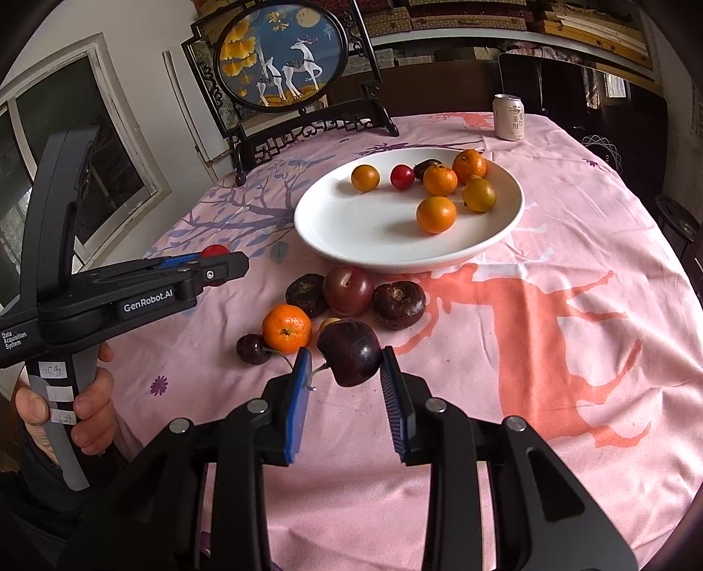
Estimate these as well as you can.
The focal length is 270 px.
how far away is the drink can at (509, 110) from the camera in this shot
About 14.1 in.

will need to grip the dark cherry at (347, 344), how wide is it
Just about 1.0 in.

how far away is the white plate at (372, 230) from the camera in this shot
Maybe 11.3 in.

